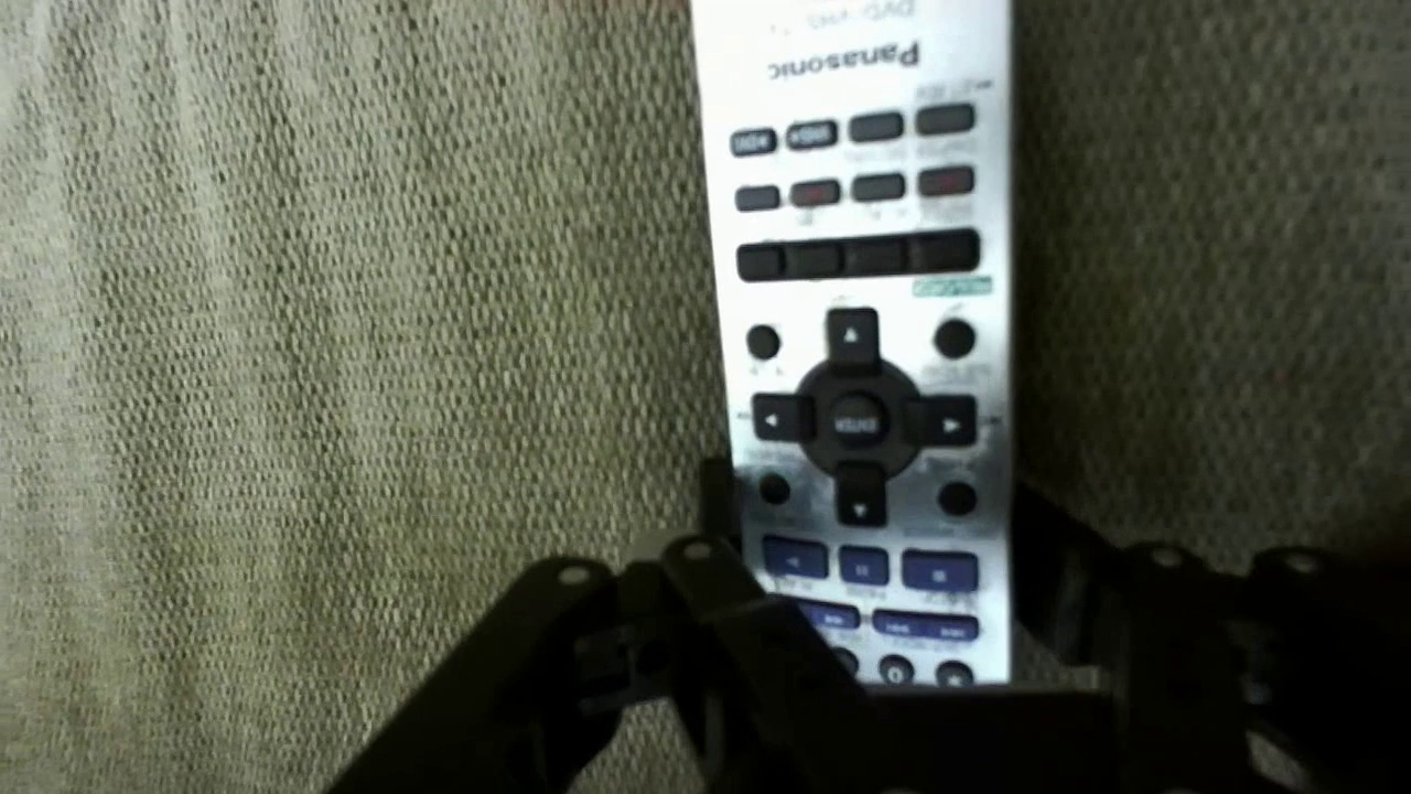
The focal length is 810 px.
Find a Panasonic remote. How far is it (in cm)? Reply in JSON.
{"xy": [861, 343], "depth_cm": 13.7}
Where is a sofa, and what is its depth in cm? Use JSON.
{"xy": [385, 354], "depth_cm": 18.8}
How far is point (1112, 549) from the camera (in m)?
0.124
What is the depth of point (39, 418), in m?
0.223
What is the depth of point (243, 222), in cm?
19.2
